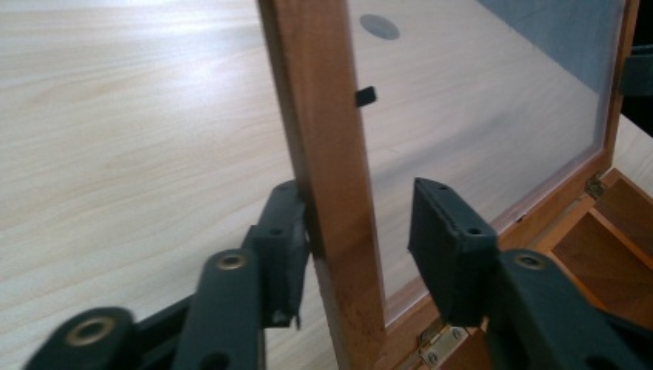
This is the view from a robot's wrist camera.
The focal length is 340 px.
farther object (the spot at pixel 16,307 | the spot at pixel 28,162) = spot at pixel 28,162
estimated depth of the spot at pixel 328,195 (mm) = 80
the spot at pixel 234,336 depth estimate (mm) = 51
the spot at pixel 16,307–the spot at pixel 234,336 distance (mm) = 155
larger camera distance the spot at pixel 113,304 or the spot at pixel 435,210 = spot at pixel 113,304
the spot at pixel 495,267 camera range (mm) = 70
